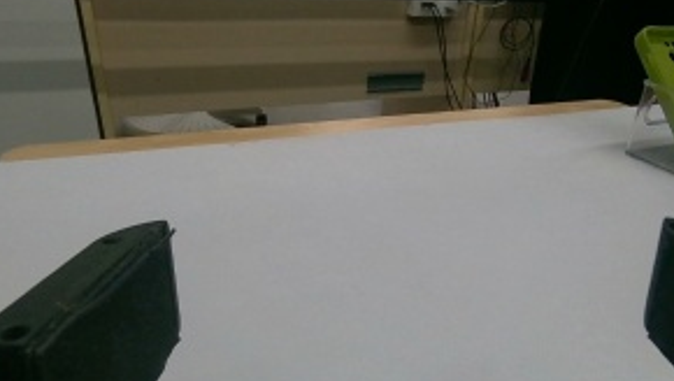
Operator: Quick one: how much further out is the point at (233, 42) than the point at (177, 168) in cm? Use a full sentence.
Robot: How much farther the point at (233, 42) is than the point at (177, 168) from the camera: 103.2 cm.
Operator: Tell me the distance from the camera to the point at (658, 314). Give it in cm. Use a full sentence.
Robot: Along the camera's viewing axis, the point at (658, 314) is 8.9 cm out.
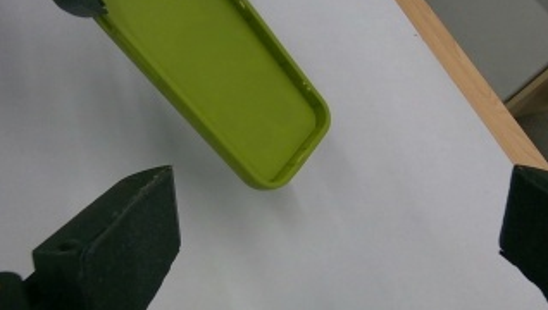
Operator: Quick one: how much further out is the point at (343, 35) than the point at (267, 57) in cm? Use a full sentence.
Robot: How much farther the point at (343, 35) is than the point at (267, 57) from the camera: 16.7 cm.
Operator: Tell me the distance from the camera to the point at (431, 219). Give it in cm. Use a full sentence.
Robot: Along the camera's viewing axis, the point at (431, 219) is 29.9 cm out.
